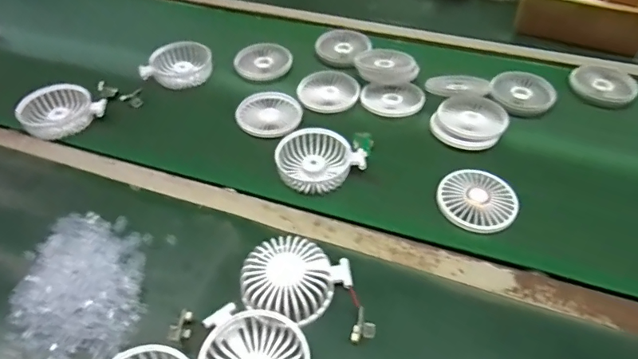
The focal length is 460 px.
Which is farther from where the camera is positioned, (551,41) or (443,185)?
(551,41)

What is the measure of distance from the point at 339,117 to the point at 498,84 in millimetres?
253

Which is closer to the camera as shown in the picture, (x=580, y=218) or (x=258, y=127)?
(x=580, y=218)

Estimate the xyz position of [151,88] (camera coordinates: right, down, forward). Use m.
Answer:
(-0.247, -0.133, 0.673)

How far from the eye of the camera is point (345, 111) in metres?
0.65

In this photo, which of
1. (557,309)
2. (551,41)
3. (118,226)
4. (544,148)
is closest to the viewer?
(557,309)

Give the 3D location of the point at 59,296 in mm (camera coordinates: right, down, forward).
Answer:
(-247, 111, 436)

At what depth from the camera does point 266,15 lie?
0.86 meters

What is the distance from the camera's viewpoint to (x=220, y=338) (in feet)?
1.33

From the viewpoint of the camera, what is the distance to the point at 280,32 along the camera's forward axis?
0.81 m

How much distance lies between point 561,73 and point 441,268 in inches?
16.88

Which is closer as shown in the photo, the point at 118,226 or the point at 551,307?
the point at 551,307

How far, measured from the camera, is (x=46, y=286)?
0.44m

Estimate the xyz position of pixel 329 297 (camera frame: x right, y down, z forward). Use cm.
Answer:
(1.0, 11.4, 44.1)

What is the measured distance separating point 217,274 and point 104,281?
107mm

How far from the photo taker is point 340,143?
57.1cm

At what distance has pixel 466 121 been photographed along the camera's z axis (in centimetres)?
61.3

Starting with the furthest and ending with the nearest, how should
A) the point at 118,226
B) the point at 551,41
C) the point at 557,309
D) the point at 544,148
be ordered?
the point at 551,41
the point at 544,148
the point at 118,226
the point at 557,309

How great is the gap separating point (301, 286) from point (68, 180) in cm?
32.6

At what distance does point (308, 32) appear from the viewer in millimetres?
810

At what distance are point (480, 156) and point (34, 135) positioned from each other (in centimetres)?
58.5

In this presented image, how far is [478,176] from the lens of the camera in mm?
550

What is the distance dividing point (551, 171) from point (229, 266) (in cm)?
41.1
